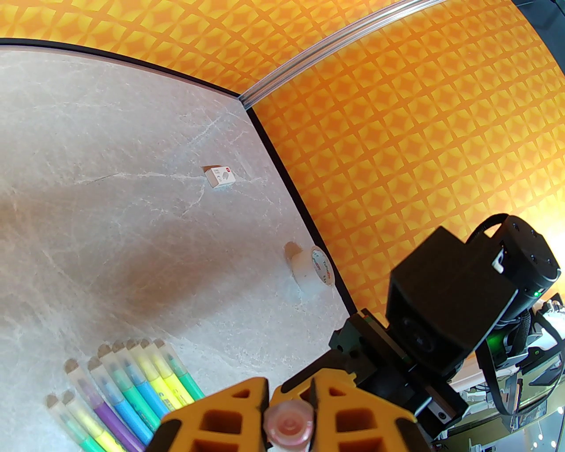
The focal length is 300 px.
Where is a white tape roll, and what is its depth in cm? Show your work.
Position in the image: (312, 270)
Endpoints: (302, 250), (322, 290)
Size in the image = sqrt((322 - 302)**2 + (290 - 250)**2) = 45 px
Actual size ~ 8.3 cm
Distance = focal length * actual size / size in the image = 300 * 8.3 / 45 = 55.3 cm
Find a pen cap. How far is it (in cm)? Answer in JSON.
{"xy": [77, 375], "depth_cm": 17.9}
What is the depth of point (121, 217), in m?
0.294
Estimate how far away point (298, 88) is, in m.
0.736
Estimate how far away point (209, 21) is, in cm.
43.5
